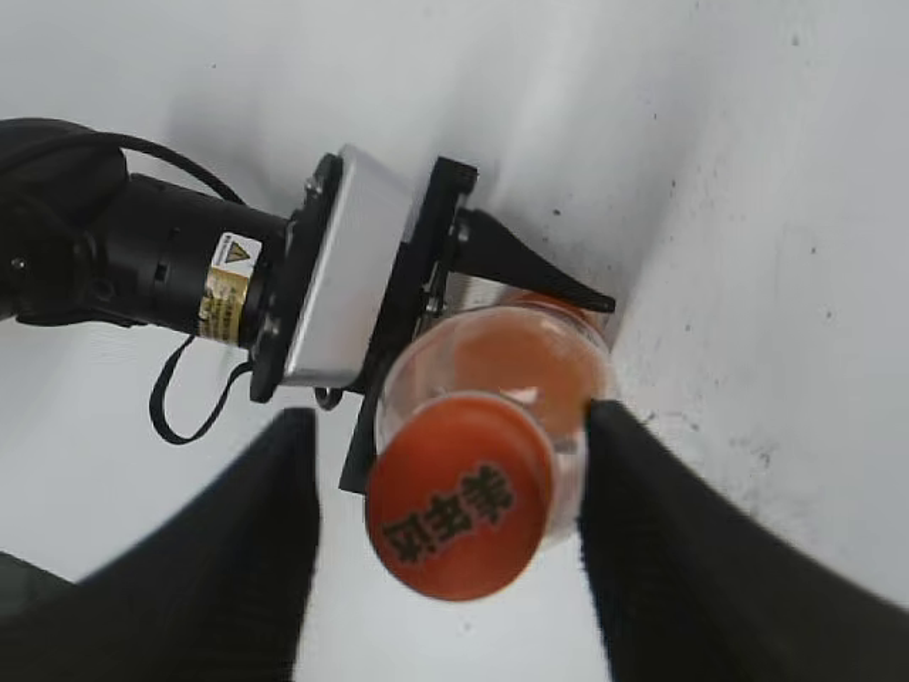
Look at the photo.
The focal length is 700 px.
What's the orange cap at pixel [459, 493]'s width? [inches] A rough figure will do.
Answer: 1 inch.
